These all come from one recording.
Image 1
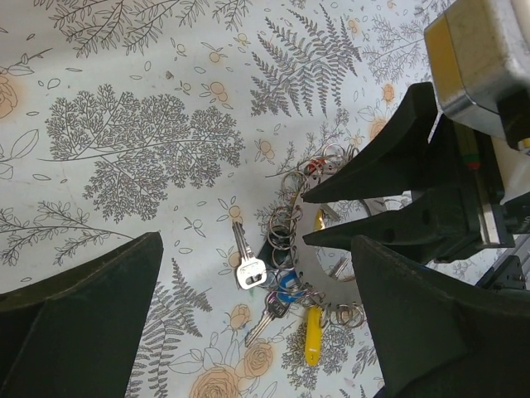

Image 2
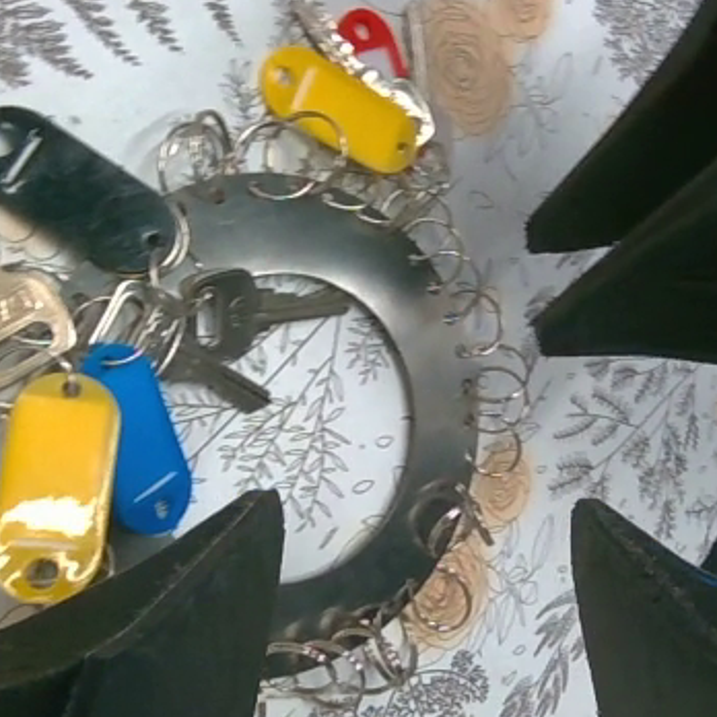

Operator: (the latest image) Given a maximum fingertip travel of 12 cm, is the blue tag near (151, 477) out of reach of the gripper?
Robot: Nope.
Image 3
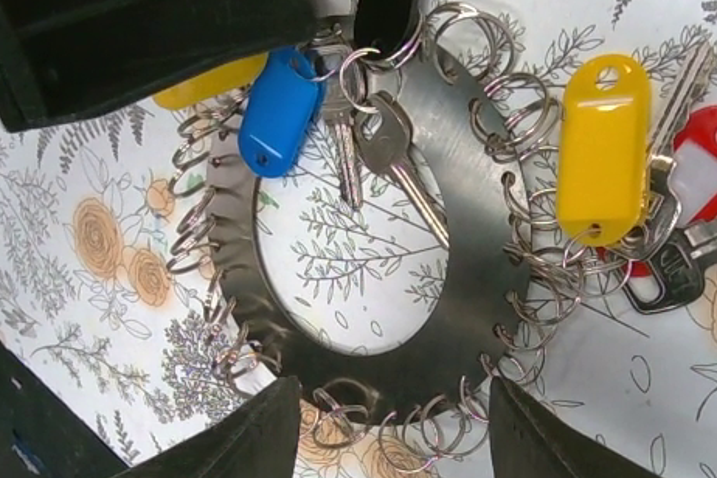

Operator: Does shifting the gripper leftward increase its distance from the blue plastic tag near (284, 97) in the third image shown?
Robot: Nope.
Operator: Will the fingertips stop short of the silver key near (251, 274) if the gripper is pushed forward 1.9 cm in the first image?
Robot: Yep.
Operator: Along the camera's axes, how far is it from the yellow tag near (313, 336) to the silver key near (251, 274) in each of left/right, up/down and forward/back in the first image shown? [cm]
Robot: 5.2 left / 5.6 up / 1.7 back
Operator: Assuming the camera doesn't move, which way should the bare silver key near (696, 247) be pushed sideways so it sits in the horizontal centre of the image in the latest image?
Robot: left
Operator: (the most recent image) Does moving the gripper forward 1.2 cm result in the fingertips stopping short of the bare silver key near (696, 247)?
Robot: Yep.
